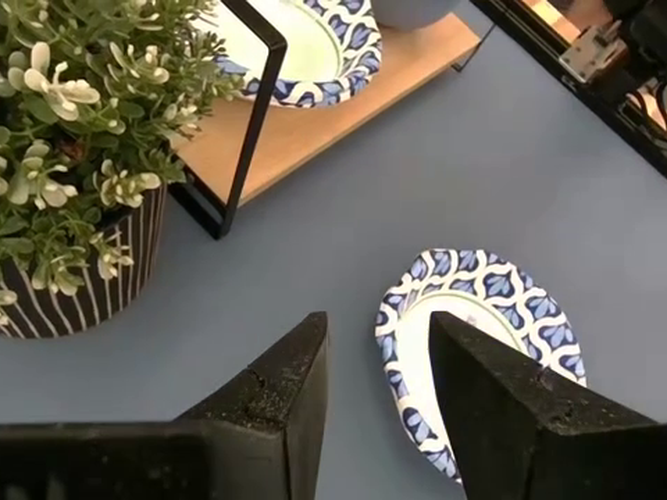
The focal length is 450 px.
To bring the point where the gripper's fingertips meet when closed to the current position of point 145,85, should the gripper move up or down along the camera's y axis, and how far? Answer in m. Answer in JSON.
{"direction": "up", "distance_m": 0.077}

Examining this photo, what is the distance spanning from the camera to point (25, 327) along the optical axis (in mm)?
248

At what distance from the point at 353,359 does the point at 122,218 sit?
203 millimetres

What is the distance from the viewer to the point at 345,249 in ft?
1.261

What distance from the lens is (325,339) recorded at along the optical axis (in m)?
0.093

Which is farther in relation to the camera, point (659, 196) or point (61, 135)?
point (659, 196)

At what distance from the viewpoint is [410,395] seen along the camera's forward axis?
0.302 m

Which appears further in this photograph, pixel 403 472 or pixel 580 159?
pixel 580 159

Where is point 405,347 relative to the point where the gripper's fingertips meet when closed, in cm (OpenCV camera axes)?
(4.3, 5.4, 23.3)

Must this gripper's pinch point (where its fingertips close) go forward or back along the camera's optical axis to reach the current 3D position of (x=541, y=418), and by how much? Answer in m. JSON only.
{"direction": "back", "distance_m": 0.050}

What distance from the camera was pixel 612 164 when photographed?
0.612 m

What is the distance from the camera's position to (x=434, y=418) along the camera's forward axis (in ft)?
1.075

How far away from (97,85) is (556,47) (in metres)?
0.724

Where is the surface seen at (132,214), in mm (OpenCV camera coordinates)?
(-91, -16, 205)

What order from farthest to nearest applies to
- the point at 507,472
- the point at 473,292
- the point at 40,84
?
the point at 473,292
the point at 40,84
the point at 507,472

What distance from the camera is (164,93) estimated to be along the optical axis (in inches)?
6.89

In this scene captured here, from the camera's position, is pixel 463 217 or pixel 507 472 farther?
pixel 463 217

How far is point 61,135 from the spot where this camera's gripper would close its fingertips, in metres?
0.135

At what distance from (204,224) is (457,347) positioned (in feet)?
0.939

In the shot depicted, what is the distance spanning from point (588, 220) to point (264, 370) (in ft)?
1.833

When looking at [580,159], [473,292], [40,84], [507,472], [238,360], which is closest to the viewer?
[507,472]

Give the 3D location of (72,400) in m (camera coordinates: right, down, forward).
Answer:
(-0.154, 0.089, 0.264)

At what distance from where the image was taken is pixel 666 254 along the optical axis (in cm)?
55.7

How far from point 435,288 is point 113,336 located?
0.237m

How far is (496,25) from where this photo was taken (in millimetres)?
681

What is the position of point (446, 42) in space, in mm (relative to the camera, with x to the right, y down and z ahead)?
(130, -238, 514)

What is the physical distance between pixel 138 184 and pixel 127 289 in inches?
5.06
